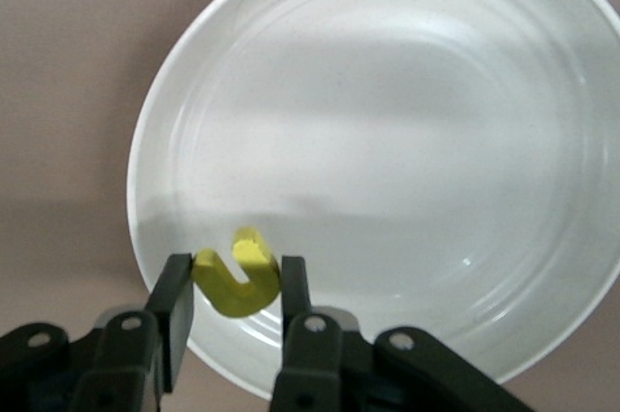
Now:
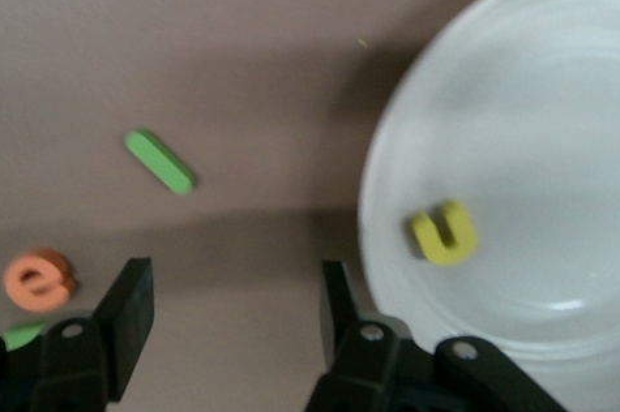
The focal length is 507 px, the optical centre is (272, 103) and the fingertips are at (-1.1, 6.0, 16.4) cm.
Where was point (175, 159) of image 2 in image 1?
out of view
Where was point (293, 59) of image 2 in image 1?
[88, 1]
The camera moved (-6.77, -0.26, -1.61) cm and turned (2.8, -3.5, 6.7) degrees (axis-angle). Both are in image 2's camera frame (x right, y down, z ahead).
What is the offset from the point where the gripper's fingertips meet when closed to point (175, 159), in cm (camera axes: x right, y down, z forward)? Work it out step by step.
In image 1: out of view, so can't triangulate
Depth by eye ≈ 21.0 cm
Right of the camera = (x - centre x) · depth / focal length = (175 - 272) · 21.0 / 507 = -4.0 cm
Down from the camera = (y - centre y) · depth / focal length = (159 - 103) · 21.0 / 507 = 2.3 cm
Offset = (right, down, depth) - fingertips = (-4.0, 2.3, 21.0) - (-1.1, 6.0, 16.4) = (-2.9, -3.7, 4.6) cm
Would the fingertips close on that exact spot? no
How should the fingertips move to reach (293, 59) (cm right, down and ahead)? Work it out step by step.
In image 1: (88, 1)
Lens distortion: small
With the camera's turn undone = (88, 1) rotated by (-2.8, 3.5, -6.7) degrees = (115, 48)
Parallax in x = 115 - 293 = -178 px
Pixels from centre = 115 - 272 = -157 px
Depth = (focal length · move right - pixels from centre · move ahead) / parallax = (507 · (-6.77) - (-157) · (-1.61)) / (-178) = (-3432.39 - 252.77) / (-178) = -3685.16 / (-178) = 20.7 cm
Right of the camera = (x - centre x) · depth / focal length = (293 - 272) · 20.7 / 507 = 0.9 cm
Down from the camera = (y - centre y) · depth / focal length = (59 - 103) · 20.7 / 507 = -1.8 cm
Offset = (right, down, depth) - fingertips = (0.9, -1.8, 20.7) - (-1.1, 6.0, 16.4) = (2.0, -7.8, 4.3) cm
Would the fingertips close on that exact spot? no
